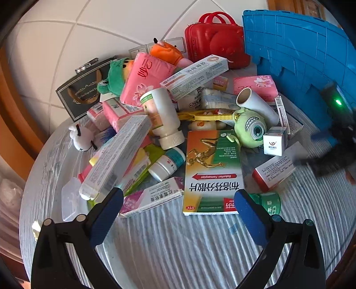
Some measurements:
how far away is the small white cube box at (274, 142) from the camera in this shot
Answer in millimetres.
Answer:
185mm
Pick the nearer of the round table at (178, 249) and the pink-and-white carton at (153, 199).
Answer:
The round table
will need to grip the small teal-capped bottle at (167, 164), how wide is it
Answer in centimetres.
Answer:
3.4cm
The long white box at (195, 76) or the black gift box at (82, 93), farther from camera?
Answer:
The black gift box
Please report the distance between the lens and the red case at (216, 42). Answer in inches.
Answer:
15.5in
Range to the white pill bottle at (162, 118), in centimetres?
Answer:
21.5cm
